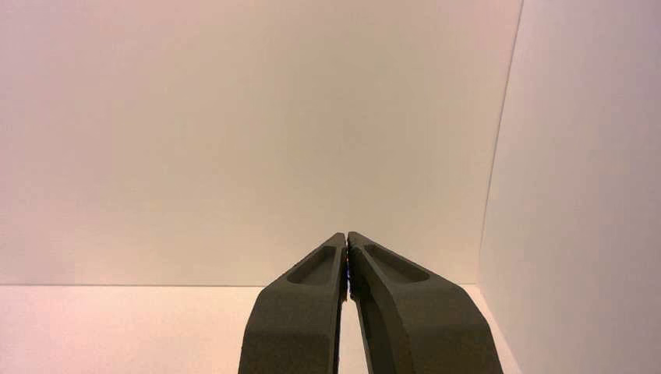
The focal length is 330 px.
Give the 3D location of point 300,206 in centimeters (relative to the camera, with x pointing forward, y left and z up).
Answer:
(54.2, 4.6, -3.6)

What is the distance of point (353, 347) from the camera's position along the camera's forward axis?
0.500m

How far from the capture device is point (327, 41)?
17.77 inches

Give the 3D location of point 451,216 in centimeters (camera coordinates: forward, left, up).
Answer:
(55.0, -20.4, -5.2)

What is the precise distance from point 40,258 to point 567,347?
810 mm

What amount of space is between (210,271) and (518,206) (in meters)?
0.508

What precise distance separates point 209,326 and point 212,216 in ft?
0.567

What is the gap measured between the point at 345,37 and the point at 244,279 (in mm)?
434

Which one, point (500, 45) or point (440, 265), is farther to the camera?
point (440, 265)

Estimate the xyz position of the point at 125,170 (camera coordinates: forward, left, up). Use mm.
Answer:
(519, 319, 23)

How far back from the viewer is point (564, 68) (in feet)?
1.201

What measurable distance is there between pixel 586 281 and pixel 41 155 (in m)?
0.751

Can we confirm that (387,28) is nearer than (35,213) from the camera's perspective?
Yes

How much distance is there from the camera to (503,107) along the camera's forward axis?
48.6 centimetres

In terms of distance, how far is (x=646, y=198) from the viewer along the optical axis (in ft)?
0.919

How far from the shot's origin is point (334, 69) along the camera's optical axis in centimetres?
46.4

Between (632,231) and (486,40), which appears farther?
(486,40)

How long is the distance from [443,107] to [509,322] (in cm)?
33.2

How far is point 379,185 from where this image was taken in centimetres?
52.8

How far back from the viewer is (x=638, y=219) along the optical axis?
28.8cm

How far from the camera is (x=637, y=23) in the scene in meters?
0.285

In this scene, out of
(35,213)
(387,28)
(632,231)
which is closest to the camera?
(632,231)

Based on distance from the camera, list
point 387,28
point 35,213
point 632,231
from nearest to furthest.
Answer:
1. point 632,231
2. point 387,28
3. point 35,213
